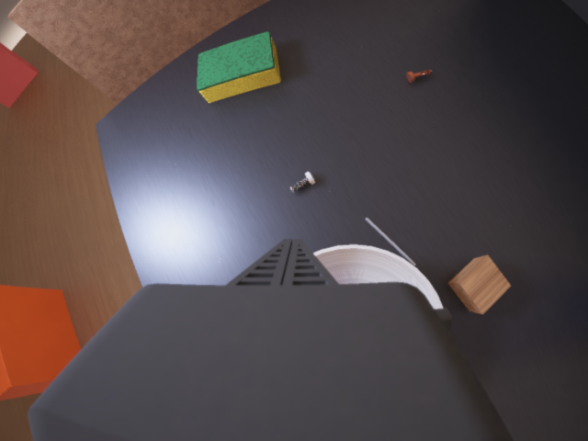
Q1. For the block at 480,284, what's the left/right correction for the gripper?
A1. 17.6 cm to the right

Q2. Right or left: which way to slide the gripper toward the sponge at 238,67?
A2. Left

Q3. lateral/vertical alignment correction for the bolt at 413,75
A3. 14.2 cm to the right, 14.1 cm up

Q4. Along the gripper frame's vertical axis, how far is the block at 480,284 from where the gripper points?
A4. 7.5 cm down

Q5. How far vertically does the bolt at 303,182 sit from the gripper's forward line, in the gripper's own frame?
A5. 0.3 cm up

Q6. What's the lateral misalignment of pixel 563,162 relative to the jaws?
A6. 34.6 cm to the right

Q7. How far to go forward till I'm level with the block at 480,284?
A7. Approx. 10.1 cm

